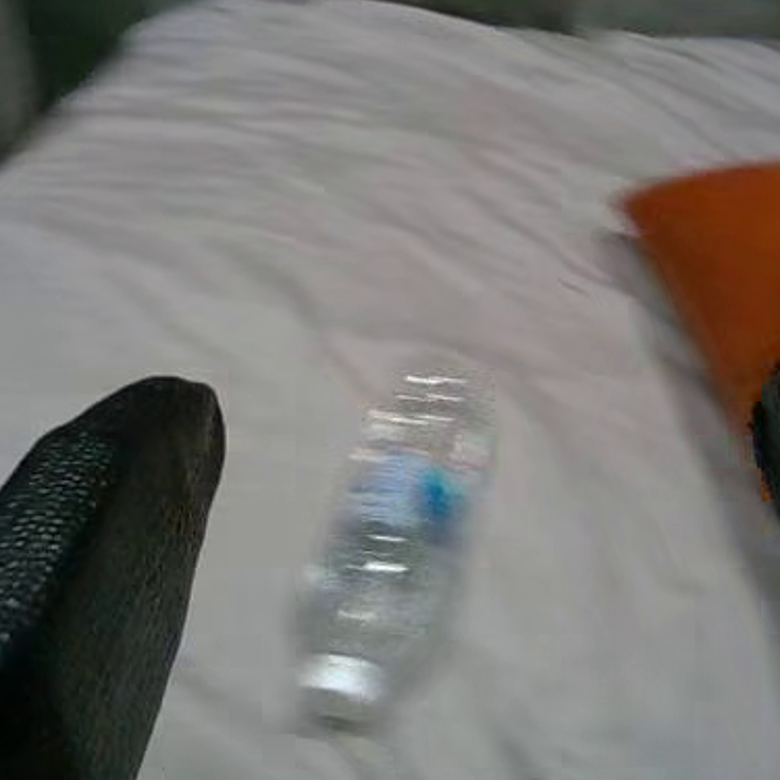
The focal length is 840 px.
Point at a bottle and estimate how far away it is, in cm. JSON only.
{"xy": [392, 533], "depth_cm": 42.7}
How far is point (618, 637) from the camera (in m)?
0.393
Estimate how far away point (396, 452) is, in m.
0.469
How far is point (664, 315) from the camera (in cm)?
59.5
